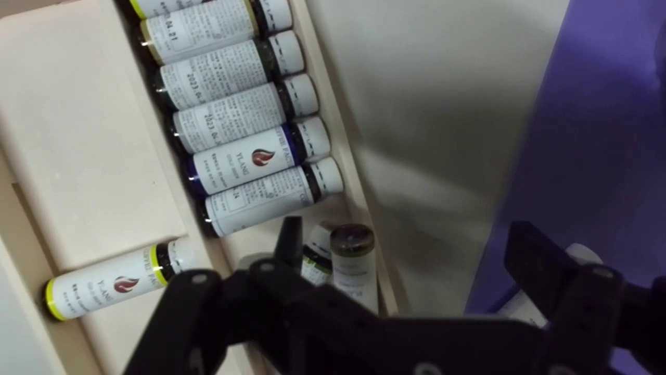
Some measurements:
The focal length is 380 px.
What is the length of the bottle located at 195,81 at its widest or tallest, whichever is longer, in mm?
Roughly 78 mm.
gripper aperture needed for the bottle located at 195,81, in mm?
Roughly 23 mm.
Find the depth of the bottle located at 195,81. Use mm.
Roughly 195 mm.
